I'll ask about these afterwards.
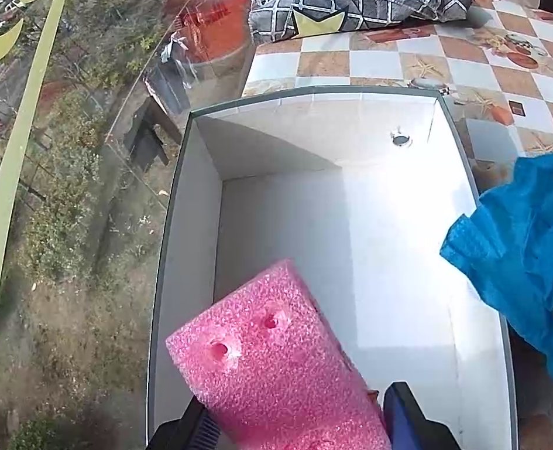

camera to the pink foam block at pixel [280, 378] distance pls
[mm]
93 mm.
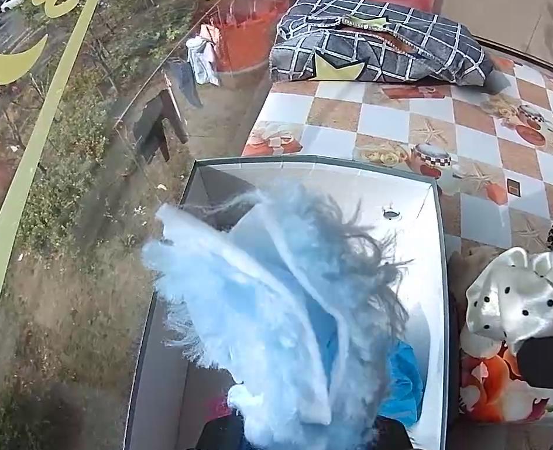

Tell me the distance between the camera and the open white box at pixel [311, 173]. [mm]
305 mm.
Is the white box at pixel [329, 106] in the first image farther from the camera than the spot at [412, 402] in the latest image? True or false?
True.
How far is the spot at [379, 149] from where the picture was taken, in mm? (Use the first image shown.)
323 mm.
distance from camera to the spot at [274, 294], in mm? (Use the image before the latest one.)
96 mm.
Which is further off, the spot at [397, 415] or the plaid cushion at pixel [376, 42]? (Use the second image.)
The plaid cushion at pixel [376, 42].
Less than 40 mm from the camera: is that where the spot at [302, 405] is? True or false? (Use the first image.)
False.
